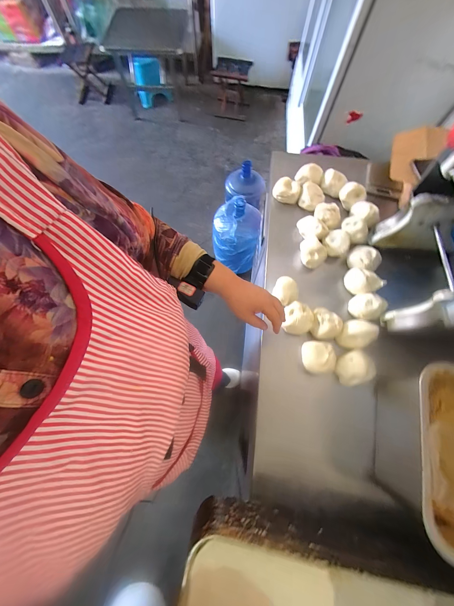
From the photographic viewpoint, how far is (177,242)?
38.3 centimetres

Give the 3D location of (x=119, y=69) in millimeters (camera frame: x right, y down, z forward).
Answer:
(-833, -1816, 1691)

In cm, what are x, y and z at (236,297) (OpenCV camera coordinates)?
(1.7, -1.0, 39.3)

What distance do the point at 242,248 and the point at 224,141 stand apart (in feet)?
4.291

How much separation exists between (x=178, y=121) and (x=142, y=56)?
448 millimetres

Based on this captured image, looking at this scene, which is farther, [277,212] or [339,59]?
[339,59]

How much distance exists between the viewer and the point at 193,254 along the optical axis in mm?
388

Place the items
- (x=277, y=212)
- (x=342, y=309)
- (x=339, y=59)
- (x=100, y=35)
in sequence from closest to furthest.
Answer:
(x=342, y=309) < (x=277, y=212) < (x=339, y=59) < (x=100, y=35)

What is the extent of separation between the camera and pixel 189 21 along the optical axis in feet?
5.379

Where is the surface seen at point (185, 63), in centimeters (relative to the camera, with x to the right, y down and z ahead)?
(-37.3, -214.5, 195.4)

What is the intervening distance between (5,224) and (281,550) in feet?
1.567

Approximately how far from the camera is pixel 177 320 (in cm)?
32.4

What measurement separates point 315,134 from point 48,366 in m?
2.049

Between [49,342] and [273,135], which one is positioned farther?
[273,135]

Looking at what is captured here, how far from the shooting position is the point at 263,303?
0.394 m

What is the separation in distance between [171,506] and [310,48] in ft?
10.754

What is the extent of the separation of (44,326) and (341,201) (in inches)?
29.30

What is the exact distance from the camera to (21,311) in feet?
0.492

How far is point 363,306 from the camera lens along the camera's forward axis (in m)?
0.521

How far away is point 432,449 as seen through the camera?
1.044ft

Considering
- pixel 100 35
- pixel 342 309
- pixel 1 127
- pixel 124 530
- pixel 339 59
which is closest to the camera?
pixel 1 127

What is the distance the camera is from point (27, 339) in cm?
15.3

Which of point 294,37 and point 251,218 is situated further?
point 294,37
